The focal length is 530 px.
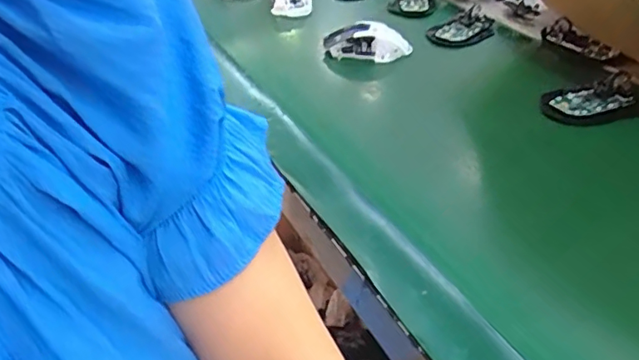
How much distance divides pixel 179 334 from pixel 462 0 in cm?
78.5

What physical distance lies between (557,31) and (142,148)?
2.208 ft

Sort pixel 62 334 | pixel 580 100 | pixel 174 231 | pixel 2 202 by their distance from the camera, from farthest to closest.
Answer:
pixel 580 100 → pixel 174 231 → pixel 62 334 → pixel 2 202

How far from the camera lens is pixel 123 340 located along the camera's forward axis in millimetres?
212

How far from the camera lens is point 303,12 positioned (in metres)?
0.839

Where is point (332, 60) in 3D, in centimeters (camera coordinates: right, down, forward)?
(1.7, -15.9, 70.1)

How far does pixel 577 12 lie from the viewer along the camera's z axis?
25.55 inches

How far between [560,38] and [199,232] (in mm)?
647

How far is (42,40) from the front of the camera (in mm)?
178

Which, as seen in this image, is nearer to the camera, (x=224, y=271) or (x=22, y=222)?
(x=22, y=222)

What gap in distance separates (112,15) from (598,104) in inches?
20.87

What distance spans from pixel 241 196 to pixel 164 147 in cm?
5.1

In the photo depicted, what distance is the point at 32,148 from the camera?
18.0 centimetres

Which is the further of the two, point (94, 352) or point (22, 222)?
point (94, 352)

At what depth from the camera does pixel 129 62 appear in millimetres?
188

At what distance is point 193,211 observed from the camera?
232mm

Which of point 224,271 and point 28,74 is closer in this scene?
point 28,74

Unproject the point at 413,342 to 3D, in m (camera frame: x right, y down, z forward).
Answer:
(0.063, 0.108, 0.353)

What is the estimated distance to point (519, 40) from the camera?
0.752m

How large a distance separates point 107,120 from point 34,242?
5.0cm

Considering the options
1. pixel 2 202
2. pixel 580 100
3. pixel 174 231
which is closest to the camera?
pixel 2 202

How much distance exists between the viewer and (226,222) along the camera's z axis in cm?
23.7

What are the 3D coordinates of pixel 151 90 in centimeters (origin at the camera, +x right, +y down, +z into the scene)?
(-6.2, -3.3, 19.6)
